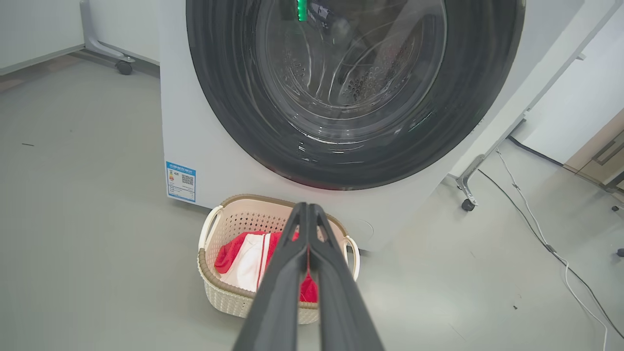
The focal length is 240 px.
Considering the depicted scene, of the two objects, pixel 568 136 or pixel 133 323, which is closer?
pixel 133 323

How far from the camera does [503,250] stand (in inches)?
37.47

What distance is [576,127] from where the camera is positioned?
8.729ft

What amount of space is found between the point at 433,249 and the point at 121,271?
849mm

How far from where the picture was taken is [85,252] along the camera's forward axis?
43.5cm

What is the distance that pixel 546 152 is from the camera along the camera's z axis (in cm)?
290.6

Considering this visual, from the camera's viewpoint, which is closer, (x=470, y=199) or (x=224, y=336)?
(x=224, y=336)

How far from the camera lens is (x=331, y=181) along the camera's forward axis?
0.455 m

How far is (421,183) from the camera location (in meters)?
0.496

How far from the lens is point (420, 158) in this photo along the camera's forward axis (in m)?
0.409

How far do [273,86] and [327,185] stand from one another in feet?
0.685

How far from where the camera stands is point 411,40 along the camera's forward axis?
0.366m

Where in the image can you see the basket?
(214, 273)

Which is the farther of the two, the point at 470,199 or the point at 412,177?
the point at 470,199

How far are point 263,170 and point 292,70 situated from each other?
0.670ft

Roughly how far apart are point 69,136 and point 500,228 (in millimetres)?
1639

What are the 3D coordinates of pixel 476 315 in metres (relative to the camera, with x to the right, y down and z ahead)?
(0.459, 0.397, 0.650)

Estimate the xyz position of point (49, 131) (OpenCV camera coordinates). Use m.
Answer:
(-0.710, -0.113, 0.618)
